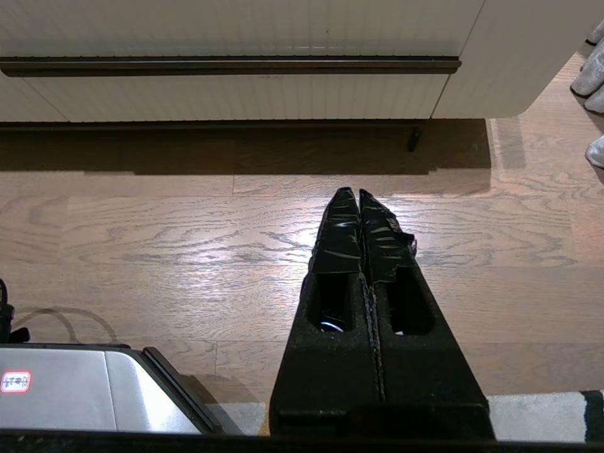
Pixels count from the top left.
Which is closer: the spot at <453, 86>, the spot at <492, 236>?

The spot at <453, 86>.

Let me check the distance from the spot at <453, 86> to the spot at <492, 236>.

11.5 inches.

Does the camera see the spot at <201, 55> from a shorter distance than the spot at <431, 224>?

Yes.

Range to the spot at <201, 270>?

28.8 inches.

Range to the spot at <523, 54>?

20.0 inches.

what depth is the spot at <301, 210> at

29.7 inches.

